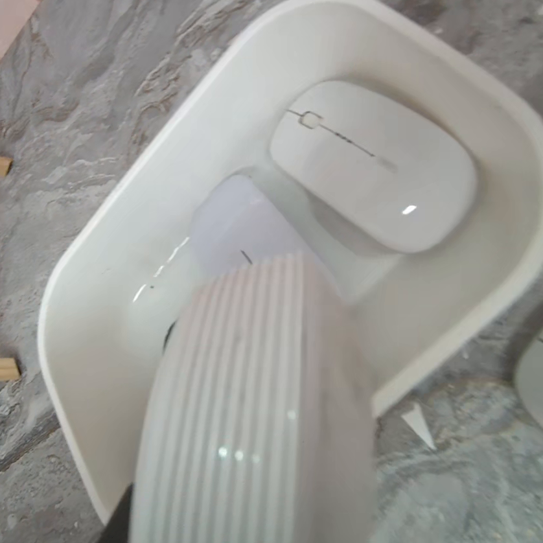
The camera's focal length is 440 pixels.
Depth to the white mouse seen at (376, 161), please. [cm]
Estimated at 20 centimeters.

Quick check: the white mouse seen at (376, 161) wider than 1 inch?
yes

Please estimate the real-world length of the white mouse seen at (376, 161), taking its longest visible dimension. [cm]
Around 10 centimeters long.

